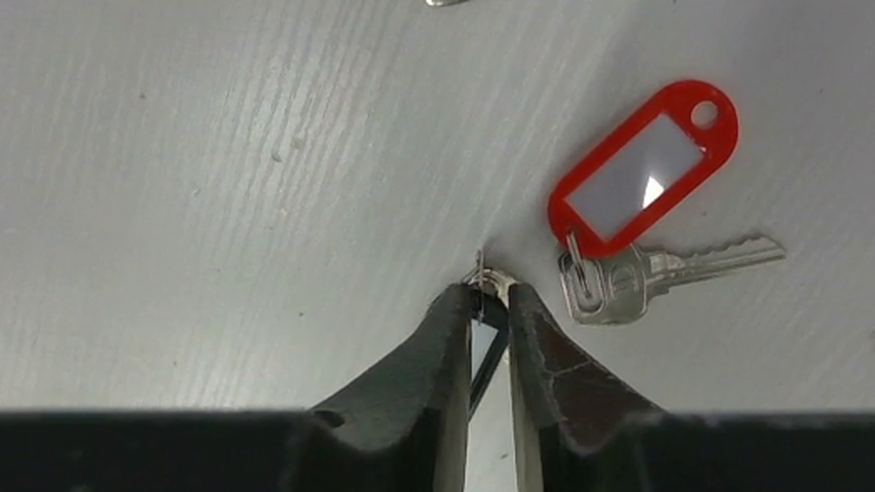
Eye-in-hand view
If objects were handed over in order from the top of the image to the bottom, which of the red-tagged key located at (678, 139) or the silver key located at (626, 278) would be handed over last? Answer: the silver key
If a grasp were aimed at the exact centre of this view, on which side of the gripper would the red-tagged key located at (678, 139) be, left or right? Answer: right
Would the silver key located at (626, 278) sit on the right once the photo is rotated through 180 degrees? Answer: no
Would the red-tagged key located at (678, 139) be in the half of this photo touching the neighbouring image if the neighbour went on the left? Answer: no
